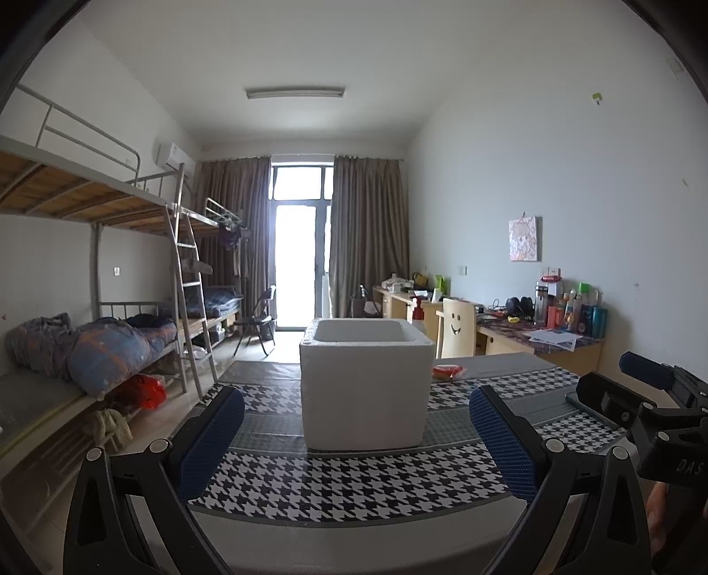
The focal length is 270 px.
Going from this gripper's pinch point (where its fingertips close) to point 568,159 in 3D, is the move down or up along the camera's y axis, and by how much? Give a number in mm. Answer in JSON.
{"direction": "up", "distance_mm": 886}

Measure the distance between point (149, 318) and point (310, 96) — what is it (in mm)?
2840

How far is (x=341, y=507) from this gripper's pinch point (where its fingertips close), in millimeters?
214

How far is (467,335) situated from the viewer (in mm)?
1323

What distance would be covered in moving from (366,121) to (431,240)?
75.57 inches

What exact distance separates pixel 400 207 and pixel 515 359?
3.616 m

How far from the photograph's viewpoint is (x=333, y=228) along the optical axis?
3.828 m

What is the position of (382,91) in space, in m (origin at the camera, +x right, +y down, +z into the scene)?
(0.307, -2.513, 2.412)

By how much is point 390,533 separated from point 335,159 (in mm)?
4292

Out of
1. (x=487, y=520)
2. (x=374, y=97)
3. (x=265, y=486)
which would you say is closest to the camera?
(x=487, y=520)

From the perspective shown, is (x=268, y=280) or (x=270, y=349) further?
(x=268, y=280)

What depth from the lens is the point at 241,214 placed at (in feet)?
11.745

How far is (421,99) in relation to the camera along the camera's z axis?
249.6cm

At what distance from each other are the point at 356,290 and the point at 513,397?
342.2cm

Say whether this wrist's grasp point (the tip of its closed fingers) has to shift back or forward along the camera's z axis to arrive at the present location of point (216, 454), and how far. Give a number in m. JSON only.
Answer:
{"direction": "back", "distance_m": 0.052}

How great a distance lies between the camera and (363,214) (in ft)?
12.661

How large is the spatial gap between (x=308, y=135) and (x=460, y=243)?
283.9 cm

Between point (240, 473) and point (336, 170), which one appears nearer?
point (240, 473)

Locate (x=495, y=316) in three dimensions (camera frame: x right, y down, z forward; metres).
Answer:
(0.824, 0.049, 1.461)

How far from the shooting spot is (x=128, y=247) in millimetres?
2069

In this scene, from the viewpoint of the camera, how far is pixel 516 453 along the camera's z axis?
69 millimetres

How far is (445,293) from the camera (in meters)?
2.791

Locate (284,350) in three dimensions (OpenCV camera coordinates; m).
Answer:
(-0.859, 0.503, 3.166)

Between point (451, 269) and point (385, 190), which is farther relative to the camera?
point (385, 190)

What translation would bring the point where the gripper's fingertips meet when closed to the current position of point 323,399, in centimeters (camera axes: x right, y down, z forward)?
(-4.1, 8.0, 20.0)

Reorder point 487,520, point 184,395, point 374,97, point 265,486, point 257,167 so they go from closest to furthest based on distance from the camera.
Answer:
point 487,520 < point 265,486 < point 184,395 < point 374,97 < point 257,167

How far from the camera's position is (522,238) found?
1560mm
